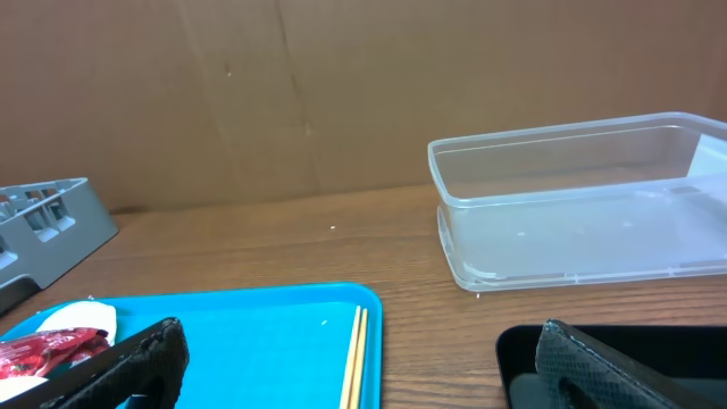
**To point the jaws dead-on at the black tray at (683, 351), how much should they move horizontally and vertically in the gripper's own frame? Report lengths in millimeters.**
218 millimeters right and 123 millimeters down

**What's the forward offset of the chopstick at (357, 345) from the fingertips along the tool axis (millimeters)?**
approx. 170 millimeters

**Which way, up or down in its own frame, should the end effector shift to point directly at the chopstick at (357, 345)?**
down

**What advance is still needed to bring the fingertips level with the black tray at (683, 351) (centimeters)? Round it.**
approx. 11 centimeters

